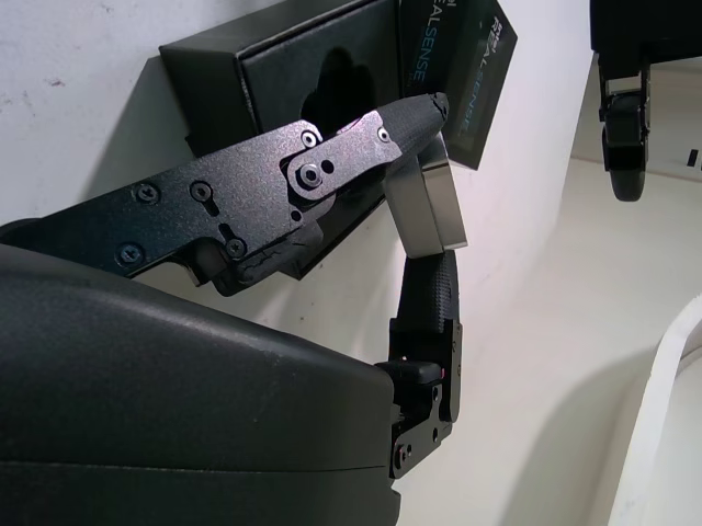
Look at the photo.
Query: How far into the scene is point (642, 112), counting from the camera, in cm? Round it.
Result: 24 cm
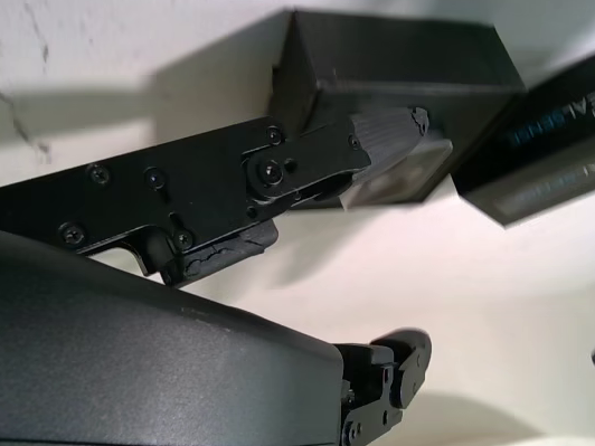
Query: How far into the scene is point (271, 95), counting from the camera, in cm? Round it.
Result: 20 cm
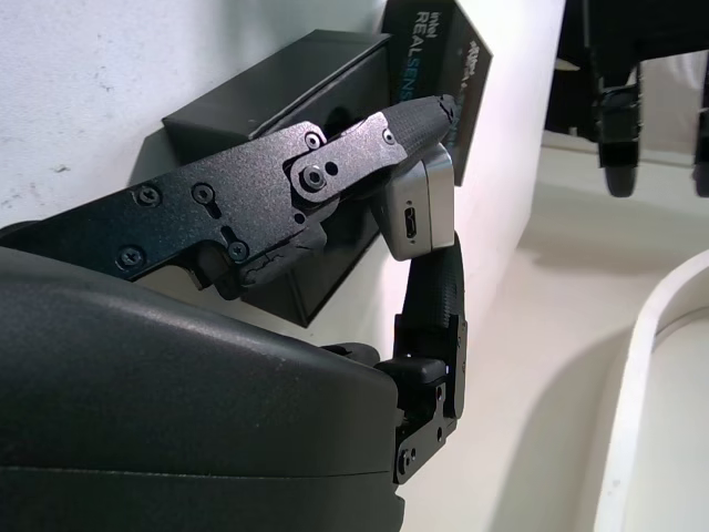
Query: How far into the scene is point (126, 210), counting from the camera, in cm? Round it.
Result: 7 cm
